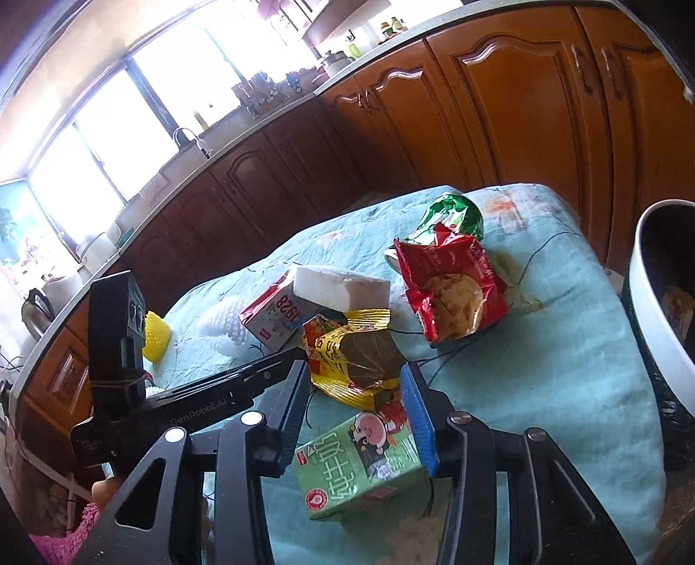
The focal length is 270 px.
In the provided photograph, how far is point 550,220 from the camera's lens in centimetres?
18.4

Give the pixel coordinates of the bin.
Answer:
(651, 322)

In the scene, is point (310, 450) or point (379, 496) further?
point (310, 450)

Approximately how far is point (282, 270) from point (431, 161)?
76.3cm

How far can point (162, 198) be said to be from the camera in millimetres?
1294

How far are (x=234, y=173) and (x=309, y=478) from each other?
4.442ft

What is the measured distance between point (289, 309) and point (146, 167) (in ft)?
6.173

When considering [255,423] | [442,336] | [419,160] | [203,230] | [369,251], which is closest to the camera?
[255,423]

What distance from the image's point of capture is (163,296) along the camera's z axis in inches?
46.91

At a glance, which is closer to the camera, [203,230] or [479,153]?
[479,153]

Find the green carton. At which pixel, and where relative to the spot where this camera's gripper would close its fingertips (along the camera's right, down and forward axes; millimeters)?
[361,465], offset (2, 44, -19)

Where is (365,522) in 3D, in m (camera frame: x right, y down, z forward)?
(0.006, 0.124, 0.110)

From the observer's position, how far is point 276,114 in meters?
1.068

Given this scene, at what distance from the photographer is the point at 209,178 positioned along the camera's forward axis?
108.1 cm

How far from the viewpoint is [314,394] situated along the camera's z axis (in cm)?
19.4

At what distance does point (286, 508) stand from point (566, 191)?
0.778 m

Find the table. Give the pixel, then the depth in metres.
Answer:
[543, 348], 0.127 metres

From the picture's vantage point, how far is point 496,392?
0.128 metres

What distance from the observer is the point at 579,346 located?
0.112 m

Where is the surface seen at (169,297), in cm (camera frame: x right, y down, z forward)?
(-100.4, -0.6, 120.8)
